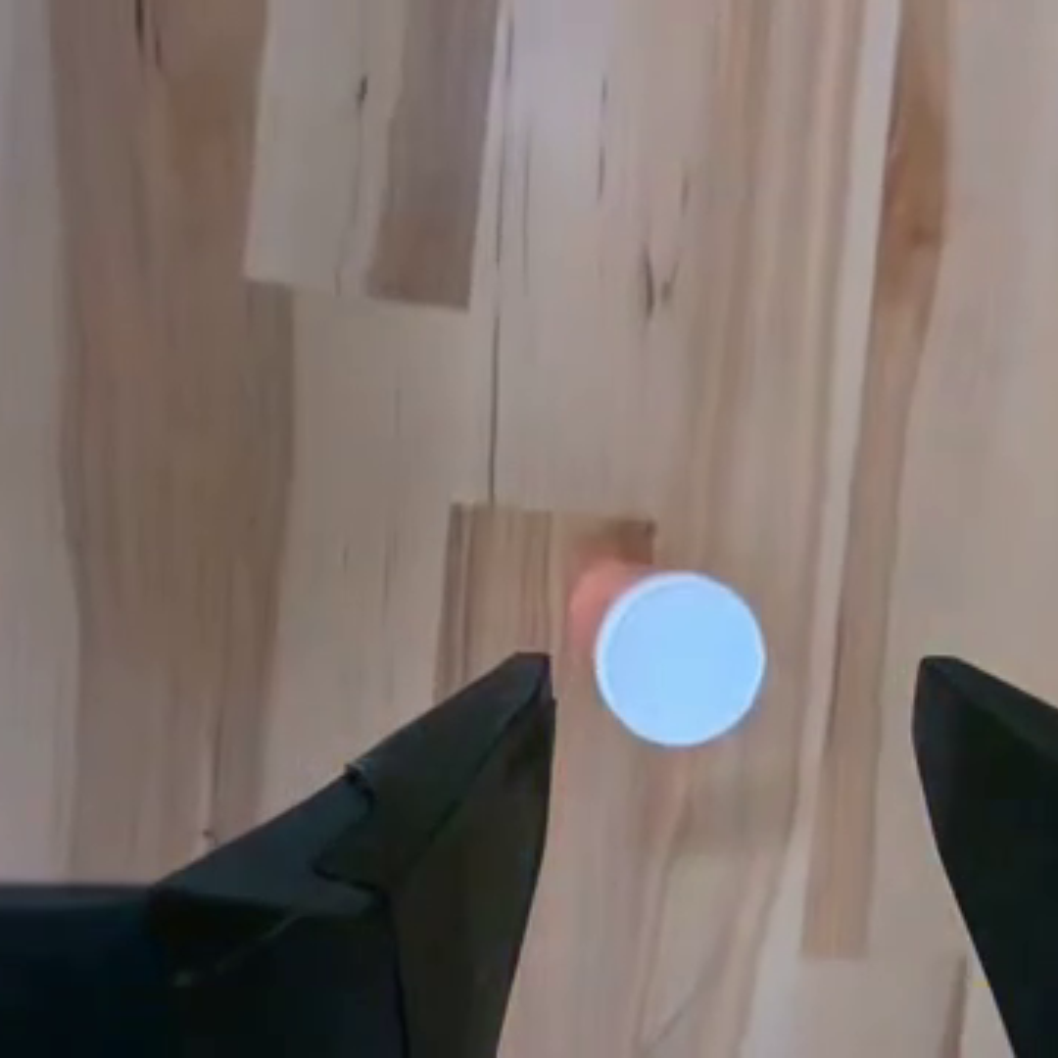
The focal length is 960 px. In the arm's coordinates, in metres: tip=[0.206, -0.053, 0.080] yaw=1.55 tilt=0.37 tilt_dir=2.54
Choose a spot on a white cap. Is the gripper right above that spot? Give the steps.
White cap: at (677, 659)
Spot straight below the gripper: (653, 629)
Offset right in the picture ~ 0.004 m
Offset up in the picture ~ -0.005 m
Picture right, in the arm's axes = (cos(yaw), sin(yaw)) = (cos(1.55), sin(1.55)) = (0.021, 1.000)
Picture up, in the arm's axes = (-sin(yaw), cos(yaw)) = (-1.000, 0.021)
Move = offset right * picture right + offset up * picture up = 0.004 * (0.021, 1.000) + (-0.005) * (-1.000, 0.021) = (0.005, 0.004) m
New position = tip + move = (0.206, -0.053) + (0.005, 0.004) = (0.211, -0.049) m
Distance to move = sqrt(0.005**2 + 0.004**2) = 0.006 m
Lined up (within 0.02 m)? 0.006 < 0.02, so yes
